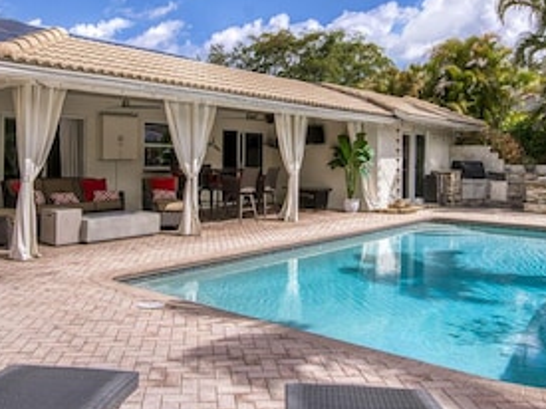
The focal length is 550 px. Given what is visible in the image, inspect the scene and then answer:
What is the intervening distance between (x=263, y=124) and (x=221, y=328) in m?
12.3

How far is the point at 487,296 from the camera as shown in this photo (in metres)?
8.46

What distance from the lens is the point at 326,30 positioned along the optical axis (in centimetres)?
3382

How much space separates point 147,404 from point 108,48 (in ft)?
30.1

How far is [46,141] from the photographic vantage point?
27.9 feet

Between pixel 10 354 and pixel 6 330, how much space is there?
0.69 meters

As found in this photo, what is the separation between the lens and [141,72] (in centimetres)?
976

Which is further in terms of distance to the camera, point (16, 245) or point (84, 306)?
point (16, 245)

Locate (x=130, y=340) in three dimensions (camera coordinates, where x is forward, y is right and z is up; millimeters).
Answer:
(4941, -1286, -1185)

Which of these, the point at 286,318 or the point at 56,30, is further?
the point at 56,30

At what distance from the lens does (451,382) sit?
4384 mm

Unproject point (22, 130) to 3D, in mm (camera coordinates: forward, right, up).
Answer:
(8223, -3910, 1170)

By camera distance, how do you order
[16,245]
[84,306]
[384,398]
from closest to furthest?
[384,398], [84,306], [16,245]

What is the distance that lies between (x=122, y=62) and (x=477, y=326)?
288 inches

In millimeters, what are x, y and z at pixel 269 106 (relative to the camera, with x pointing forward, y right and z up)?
(12266, -130, 2238)

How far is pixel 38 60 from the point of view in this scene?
25.6 ft

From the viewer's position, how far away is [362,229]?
12760 mm

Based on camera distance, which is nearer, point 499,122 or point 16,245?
point 16,245

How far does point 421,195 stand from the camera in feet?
63.5

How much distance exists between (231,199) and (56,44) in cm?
646

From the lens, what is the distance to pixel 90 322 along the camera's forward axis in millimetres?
5395

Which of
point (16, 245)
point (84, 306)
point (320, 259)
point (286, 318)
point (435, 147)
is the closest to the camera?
point (84, 306)

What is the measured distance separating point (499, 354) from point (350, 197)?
10441 millimetres
